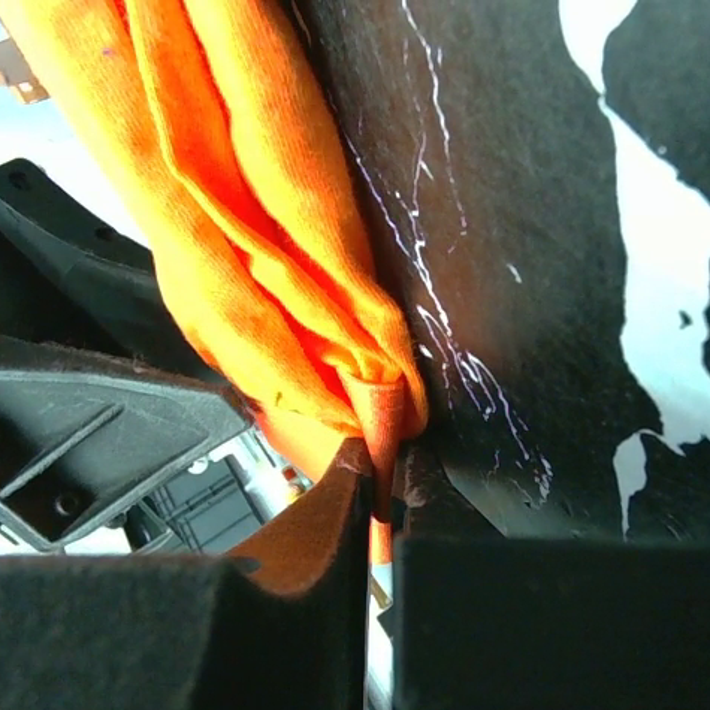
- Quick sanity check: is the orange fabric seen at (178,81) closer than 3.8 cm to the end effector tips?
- no
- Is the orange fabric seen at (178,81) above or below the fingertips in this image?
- above
